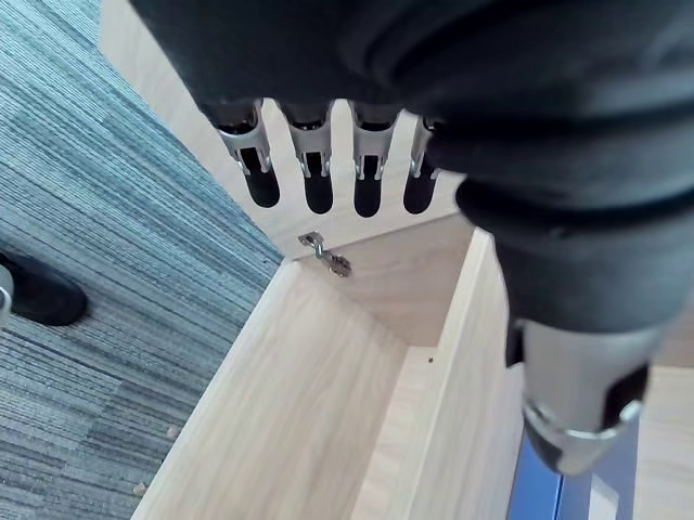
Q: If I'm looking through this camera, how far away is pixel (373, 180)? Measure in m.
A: Around 0.161 metres.
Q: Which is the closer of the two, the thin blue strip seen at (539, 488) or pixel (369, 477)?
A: The thin blue strip seen at (539, 488).
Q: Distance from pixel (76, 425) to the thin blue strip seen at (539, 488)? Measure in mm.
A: Around 570 millimetres.
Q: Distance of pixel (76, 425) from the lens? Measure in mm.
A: Around 456 millimetres.
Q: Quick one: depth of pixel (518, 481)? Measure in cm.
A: Around 27.6 centimetres.
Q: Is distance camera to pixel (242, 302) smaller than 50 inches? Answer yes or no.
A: Yes.
